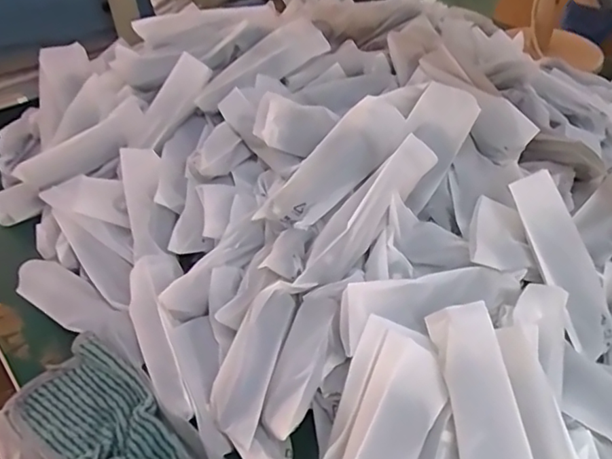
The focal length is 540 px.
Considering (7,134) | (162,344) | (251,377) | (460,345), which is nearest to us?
(460,345)

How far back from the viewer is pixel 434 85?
49.1 centimetres

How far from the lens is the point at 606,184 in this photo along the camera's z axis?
0.486 meters

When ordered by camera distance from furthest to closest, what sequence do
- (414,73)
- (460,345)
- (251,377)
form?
(414,73)
(251,377)
(460,345)

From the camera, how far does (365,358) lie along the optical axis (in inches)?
15.44

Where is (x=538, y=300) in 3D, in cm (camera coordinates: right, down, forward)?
(17.5, 5.3, 39.7)

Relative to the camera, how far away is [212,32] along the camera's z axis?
0.617 m

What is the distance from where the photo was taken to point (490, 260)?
423 mm

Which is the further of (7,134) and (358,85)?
(7,134)

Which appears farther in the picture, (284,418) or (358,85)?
(358,85)

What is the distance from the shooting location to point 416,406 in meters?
0.369

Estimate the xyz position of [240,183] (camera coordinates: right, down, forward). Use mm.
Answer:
(-63, -45, 533)

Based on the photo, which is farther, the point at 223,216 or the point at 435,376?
the point at 223,216

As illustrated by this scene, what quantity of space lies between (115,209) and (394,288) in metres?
0.299

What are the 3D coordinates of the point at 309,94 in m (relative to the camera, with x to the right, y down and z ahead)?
(0.004, -0.143, 0.573)

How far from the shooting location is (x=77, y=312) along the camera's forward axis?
0.523 meters

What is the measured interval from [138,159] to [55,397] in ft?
0.735

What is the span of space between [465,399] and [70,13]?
82.3cm

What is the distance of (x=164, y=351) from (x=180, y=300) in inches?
1.69

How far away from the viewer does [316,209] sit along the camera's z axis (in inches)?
18.51

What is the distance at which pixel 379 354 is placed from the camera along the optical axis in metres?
0.390

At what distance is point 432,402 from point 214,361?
0.610 ft
